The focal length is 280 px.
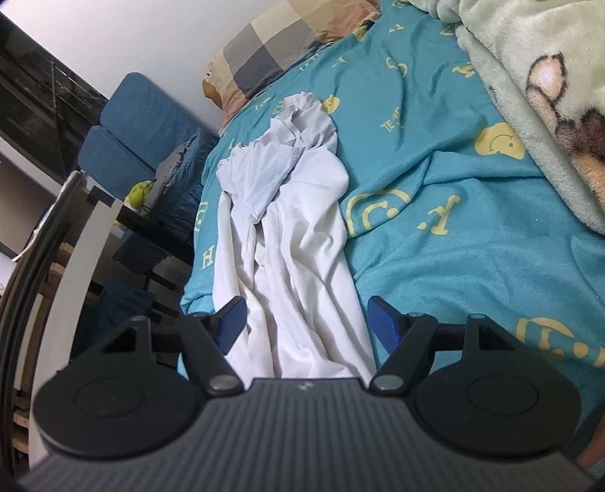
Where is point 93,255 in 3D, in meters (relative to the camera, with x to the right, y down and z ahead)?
(-0.641, 0.061, 0.657)

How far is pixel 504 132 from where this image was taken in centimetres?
26.7

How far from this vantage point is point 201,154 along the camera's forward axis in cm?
111.0

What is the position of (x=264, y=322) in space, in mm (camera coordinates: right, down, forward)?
(-53, 105, 323)

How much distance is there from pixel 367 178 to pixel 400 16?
0.615 metres

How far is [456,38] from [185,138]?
1.329 metres

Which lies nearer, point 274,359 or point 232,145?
point 274,359

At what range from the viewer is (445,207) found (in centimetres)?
25.1

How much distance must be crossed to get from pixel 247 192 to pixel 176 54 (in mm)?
1127

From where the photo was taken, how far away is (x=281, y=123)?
18.52 inches

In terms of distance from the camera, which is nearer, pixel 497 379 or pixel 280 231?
pixel 497 379

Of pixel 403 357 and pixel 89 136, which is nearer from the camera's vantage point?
pixel 403 357

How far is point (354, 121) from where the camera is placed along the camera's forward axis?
0.445 meters

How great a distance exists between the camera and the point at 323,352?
0.226 m

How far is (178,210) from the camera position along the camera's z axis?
45.84 inches

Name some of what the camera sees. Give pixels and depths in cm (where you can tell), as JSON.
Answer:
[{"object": "green fleece blanket", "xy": [529, 75]}, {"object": "checked pillow", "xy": [280, 41], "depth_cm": 84.3}]

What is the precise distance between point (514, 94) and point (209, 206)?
2.174ft

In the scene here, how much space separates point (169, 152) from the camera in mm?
1346
